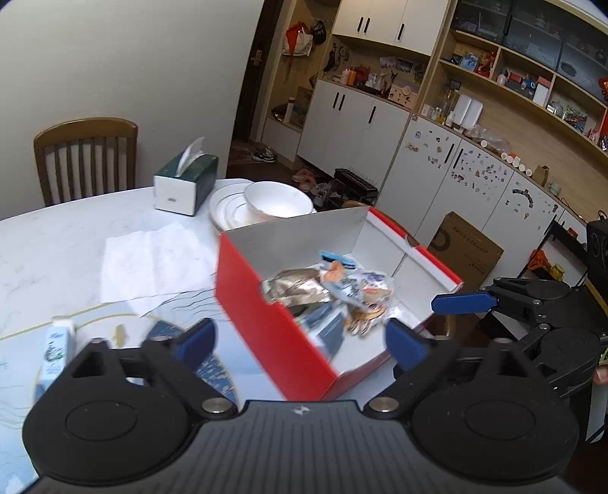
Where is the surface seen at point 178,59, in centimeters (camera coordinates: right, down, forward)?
(-48.8, -77.0, 86.1)

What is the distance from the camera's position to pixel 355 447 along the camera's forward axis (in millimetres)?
43

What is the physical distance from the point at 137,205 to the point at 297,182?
213.8 cm

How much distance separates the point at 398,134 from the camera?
183.4 cm

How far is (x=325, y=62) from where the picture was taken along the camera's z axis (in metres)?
2.15

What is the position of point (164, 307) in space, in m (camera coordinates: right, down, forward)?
(-0.178, 0.070, 0.337)

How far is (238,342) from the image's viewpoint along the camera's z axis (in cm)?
33.0

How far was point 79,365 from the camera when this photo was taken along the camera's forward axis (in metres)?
0.07

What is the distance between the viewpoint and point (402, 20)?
1.46 meters

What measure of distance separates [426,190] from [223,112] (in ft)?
4.55

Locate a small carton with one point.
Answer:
[57,348]

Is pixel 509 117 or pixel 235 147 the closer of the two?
pixel 509 117

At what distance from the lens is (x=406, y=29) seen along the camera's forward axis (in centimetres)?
147.8

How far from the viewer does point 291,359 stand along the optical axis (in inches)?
9.98

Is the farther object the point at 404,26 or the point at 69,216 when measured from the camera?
the point at 404,26

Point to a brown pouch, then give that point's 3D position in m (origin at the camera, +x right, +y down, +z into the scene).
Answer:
(296, 287), at (-0.005, 0.042, 0.354)

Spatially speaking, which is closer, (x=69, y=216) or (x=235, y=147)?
(x=69, y=216)

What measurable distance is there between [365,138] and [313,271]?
1.95 meters

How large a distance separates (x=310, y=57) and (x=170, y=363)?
9.989ft

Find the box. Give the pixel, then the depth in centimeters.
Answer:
(266, 315), 27.3 centimeters
